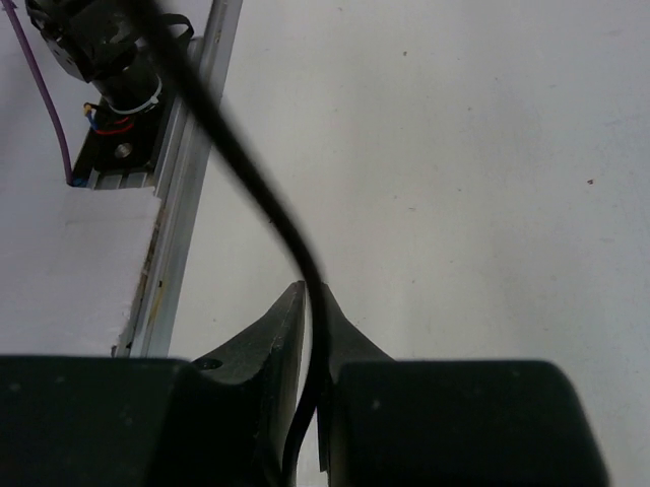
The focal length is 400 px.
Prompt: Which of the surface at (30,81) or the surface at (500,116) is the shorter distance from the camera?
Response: The surface at (500,116).

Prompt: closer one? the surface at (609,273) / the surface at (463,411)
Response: The surface at (463,411), by the look of it.

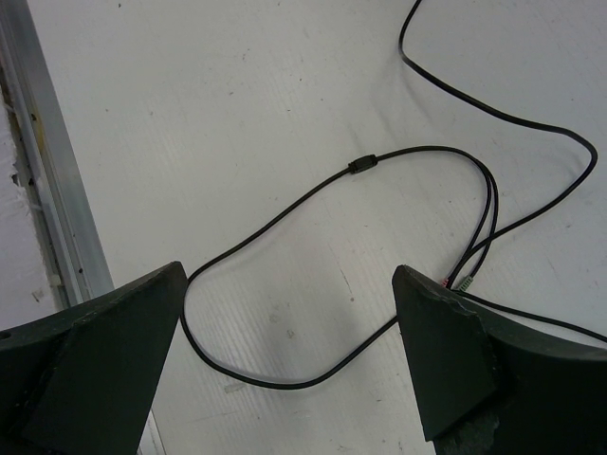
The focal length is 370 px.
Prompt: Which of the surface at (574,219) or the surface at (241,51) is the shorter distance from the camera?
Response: The surface at (574,219).

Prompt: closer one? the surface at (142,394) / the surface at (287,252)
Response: The surface at (142,394), by the look of it.

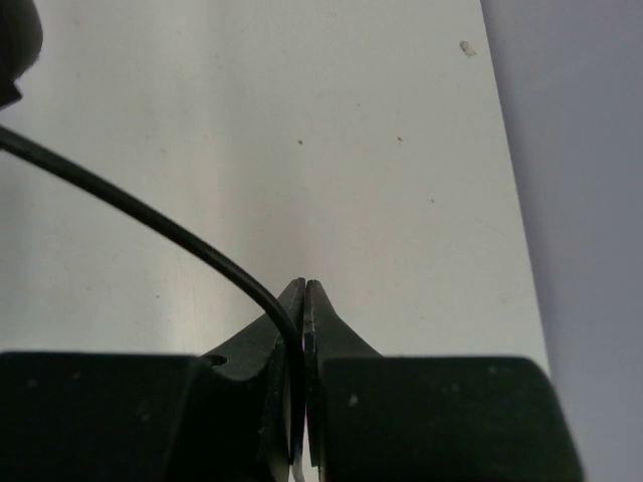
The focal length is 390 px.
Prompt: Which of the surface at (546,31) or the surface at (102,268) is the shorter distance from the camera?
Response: The surface at (102,268).

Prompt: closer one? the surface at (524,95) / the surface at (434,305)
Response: The surface at (434,305), by the look of it.

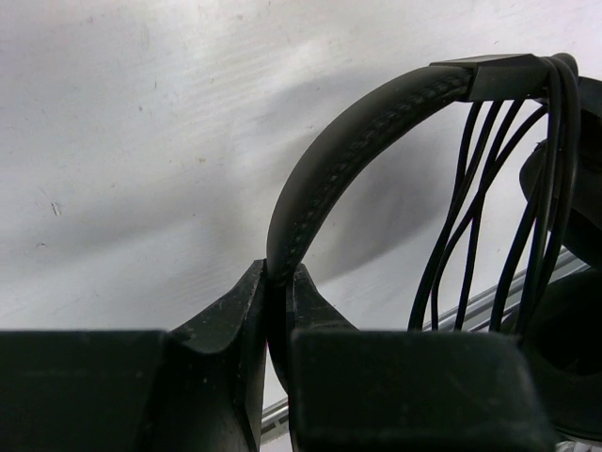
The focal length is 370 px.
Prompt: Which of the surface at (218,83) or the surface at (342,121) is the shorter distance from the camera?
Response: The surface at (342,121).

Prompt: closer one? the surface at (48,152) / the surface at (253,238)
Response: The surface at (48,152), by the look of it.

